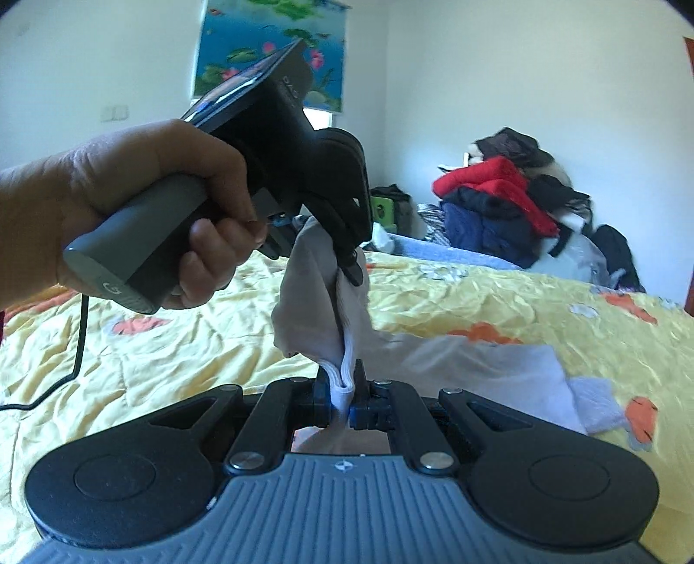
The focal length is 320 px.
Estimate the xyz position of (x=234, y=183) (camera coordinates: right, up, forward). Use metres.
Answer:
(-0.050, 0.049, 0.138)

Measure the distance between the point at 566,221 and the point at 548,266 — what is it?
0.269m

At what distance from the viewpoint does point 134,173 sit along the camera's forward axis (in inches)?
4.19

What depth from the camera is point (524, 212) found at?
136.1 cm

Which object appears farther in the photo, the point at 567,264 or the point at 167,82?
the point at 167,82

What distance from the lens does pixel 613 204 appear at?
1.385m

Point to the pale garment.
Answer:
(320, 299)

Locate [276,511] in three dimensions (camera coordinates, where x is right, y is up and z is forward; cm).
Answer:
(-1.1, -3.5, 4.2)

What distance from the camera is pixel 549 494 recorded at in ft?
0.132

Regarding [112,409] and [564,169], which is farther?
[564,169]

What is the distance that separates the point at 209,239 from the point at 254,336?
25.0 cm

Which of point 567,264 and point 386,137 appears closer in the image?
point 567,264

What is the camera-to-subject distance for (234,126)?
0.146 m

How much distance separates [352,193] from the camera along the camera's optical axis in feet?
0.652

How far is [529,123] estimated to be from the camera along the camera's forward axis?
170.2cm

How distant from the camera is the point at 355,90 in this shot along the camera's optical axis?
95.85 inches

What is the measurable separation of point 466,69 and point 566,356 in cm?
252.7

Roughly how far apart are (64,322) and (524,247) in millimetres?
1670
